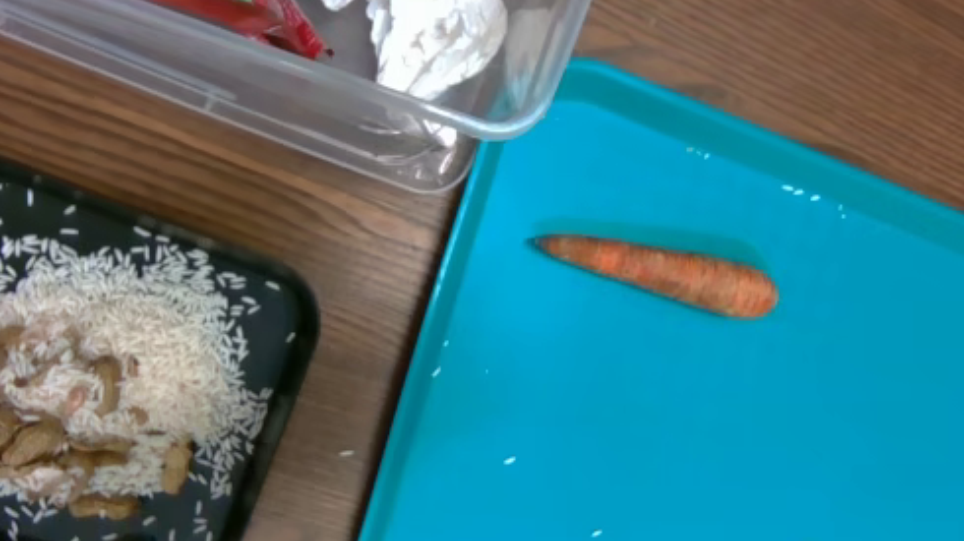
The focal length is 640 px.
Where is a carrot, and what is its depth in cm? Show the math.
Position in the image: (719, 284)
Edge pixels: (533, 240), (776, 300)
Span in the image = √((776 − 533)² + (300 − 240)²) = 250 px
True span ≈ 12.5 cm
Distance from the camera = focal length × true span / span in the image = 640 × 12.5 / 250 = 32.0 cm
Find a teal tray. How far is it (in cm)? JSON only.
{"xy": [640, 439], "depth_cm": 33.8}
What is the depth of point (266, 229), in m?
0.290
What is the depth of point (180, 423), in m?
0.286
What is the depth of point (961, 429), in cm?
38.2
